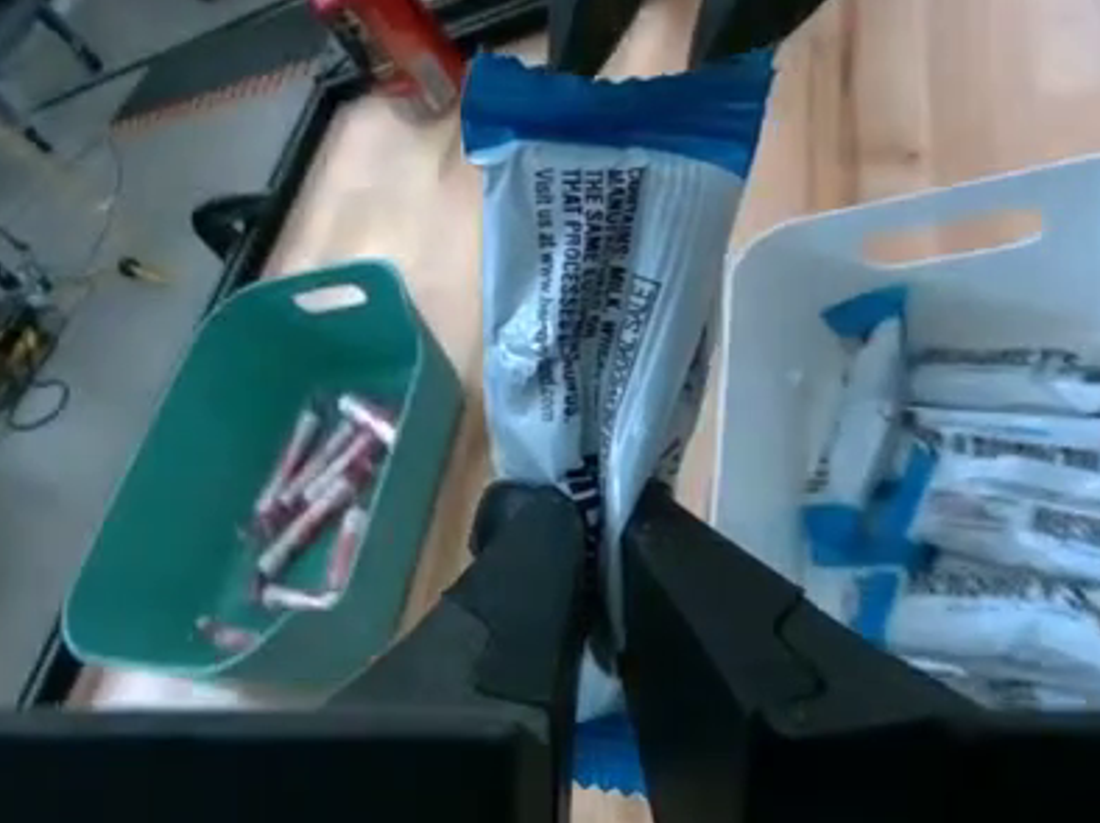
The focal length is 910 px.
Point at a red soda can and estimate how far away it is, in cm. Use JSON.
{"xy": [367, 1], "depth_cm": 58.2}
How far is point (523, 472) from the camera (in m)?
0.098
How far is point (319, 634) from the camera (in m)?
0.355
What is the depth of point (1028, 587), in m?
0.258
